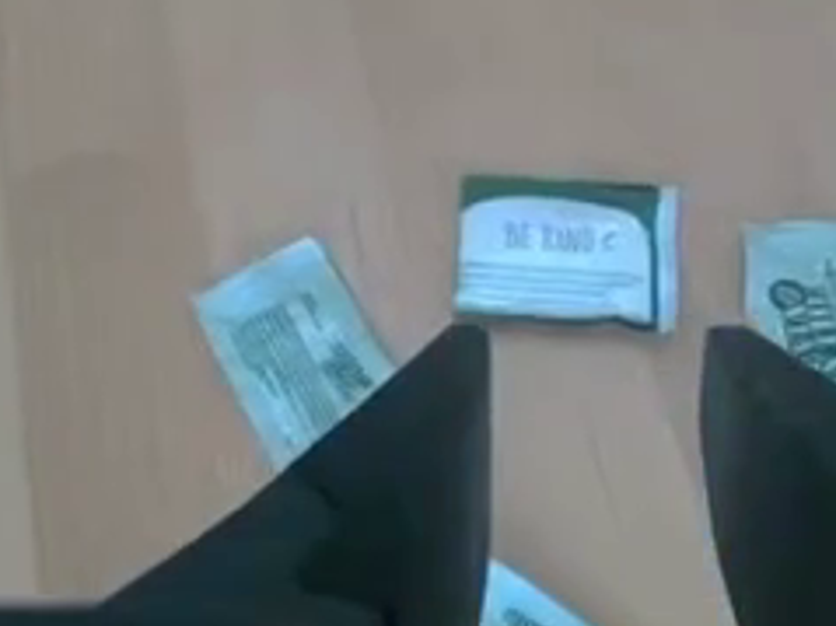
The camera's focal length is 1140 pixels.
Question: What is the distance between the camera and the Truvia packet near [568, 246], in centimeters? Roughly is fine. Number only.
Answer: 27

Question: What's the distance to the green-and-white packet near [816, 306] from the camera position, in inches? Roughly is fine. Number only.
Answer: 10

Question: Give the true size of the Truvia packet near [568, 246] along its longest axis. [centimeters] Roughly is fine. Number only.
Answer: 5

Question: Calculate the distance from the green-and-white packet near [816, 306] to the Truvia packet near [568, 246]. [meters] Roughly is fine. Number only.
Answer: 0.06

